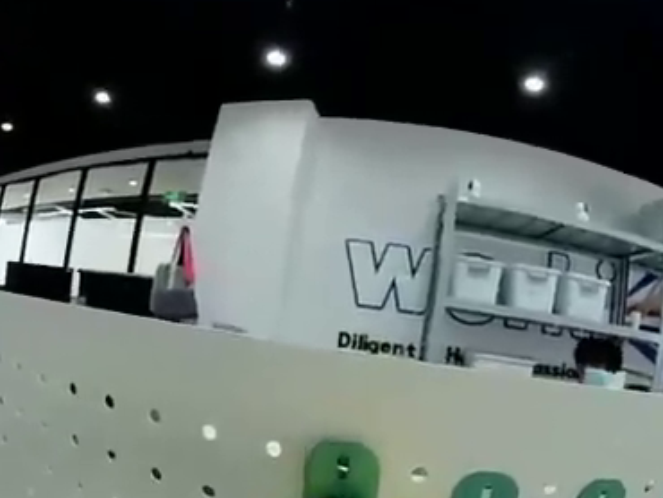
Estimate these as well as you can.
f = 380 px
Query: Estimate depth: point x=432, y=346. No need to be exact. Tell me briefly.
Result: I'd estimate 190 centimetres.
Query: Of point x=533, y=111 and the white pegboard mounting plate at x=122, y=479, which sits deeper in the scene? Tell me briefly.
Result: Point x=533, y=111, it's more distant.
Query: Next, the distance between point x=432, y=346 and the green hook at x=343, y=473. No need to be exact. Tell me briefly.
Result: Close to 192 centimetres.
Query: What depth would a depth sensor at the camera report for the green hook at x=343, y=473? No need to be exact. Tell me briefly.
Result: 11 centimetres or so.
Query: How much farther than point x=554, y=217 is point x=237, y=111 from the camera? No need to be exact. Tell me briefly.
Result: The gap is 78 centimetres.
